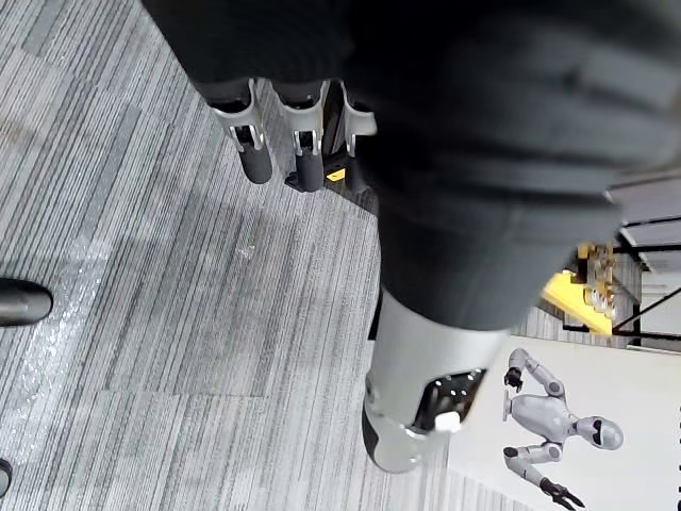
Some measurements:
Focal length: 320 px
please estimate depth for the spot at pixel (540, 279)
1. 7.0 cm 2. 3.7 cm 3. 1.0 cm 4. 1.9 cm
1
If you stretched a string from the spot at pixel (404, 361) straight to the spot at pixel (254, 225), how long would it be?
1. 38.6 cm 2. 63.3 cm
2
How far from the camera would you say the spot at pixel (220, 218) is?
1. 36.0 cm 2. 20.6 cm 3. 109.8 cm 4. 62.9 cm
4
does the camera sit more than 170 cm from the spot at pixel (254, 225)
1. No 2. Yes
1
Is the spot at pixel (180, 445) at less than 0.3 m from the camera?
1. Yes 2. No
2
